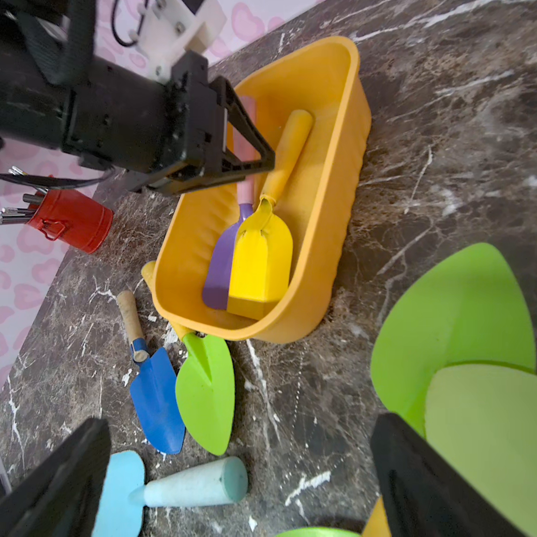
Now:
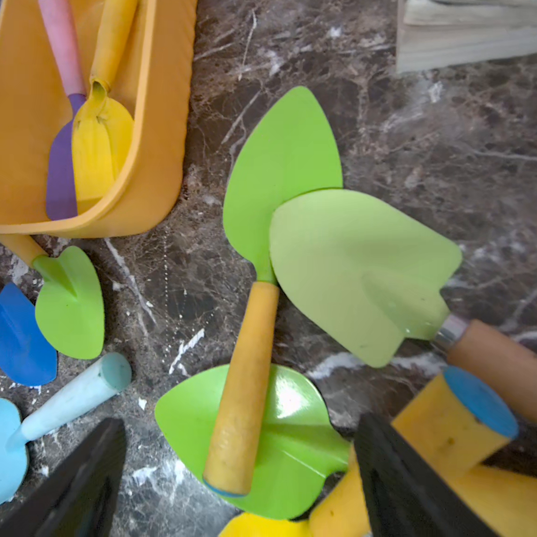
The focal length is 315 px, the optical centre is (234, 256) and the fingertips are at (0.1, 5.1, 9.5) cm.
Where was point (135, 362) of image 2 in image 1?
[252, 474]
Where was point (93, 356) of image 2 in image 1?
[217, 452]
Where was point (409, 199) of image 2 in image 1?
out of view
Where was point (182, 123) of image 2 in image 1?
[339, 247]
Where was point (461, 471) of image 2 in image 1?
out of view
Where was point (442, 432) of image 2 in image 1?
out of view
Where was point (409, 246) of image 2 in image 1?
out of view
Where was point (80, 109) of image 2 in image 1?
[247, 219]
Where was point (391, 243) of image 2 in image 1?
out of view
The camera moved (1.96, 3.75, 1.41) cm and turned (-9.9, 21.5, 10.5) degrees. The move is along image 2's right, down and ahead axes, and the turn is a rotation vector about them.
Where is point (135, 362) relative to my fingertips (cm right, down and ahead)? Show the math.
Same point in image 1: (252, 474)
Lens distortion: small, but non-square pixels can throw off triangulation
Depth: about 23.1 cm
Right of the camera: about -7.2 cm
Down from the camera: about 7.3 cm
From the fingertips = (right, down, depth) - fingertips = (-7.2, 7.3, 23.1) - (0.1, 5.1, 9.5) = (-7.3, 2.2, 13.6) cm
Would the fingertips close on that exact spot? no
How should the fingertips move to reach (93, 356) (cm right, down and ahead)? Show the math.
Same point in image 1: (217, 452)
Lens distortion: small, but non-square pixels can throw off triangulation
Depth: about 22.5 cm
Right of the camera: about -10.1 cm
Down from the camera: about 6.7 cm
From the fingertips = (right, down, depth) - fingertips = (-10.1, 6.7, 22.5) - (0.1, 5.1, 9.5) = (-10.2, 1.6, 13.0) cm
Would the fingertips close on that exact spot? no
